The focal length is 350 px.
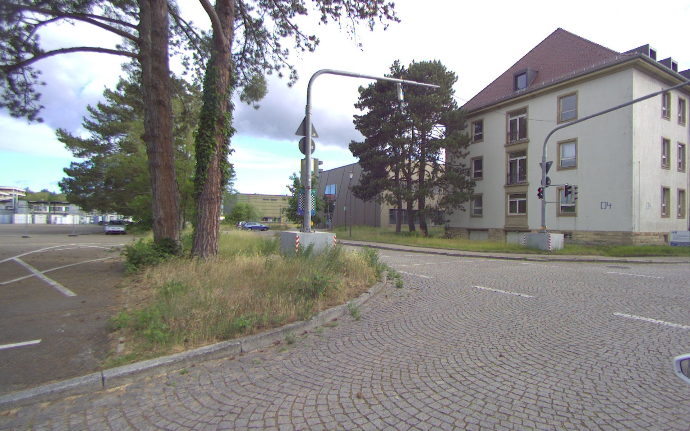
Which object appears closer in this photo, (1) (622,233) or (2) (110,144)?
(1) (622,233)

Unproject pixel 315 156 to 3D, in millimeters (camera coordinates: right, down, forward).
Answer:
(-1071, -1997, 11846)

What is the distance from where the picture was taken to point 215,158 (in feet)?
31.3

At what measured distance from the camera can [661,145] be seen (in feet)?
87.6

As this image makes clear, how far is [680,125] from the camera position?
28113mm

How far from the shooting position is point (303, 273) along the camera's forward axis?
672cm

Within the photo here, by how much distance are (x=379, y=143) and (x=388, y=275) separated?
2618 cm

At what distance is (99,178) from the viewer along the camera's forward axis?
123ft

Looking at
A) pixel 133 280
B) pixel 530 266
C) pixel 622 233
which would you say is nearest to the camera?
pixel 133 280

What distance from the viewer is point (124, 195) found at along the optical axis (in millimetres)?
41776

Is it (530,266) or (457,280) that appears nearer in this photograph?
(457,280)

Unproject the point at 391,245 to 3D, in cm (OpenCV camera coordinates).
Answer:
(266, 160, 2158)

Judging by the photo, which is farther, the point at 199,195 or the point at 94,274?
the point at 199,195

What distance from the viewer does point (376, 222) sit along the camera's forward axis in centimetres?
4864

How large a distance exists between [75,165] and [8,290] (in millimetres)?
37258

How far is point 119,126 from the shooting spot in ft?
129

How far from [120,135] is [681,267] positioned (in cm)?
4656

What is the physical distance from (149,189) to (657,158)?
1284 inches

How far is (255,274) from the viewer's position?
7735 mm

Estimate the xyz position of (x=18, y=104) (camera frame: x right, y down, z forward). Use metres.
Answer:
(-10.80, -3.60, 11.62)

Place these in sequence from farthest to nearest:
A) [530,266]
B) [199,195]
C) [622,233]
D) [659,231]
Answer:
[659,231] → [622,233] → [530,266] → [199,195]

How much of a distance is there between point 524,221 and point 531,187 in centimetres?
277

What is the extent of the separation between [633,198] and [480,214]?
1196cm
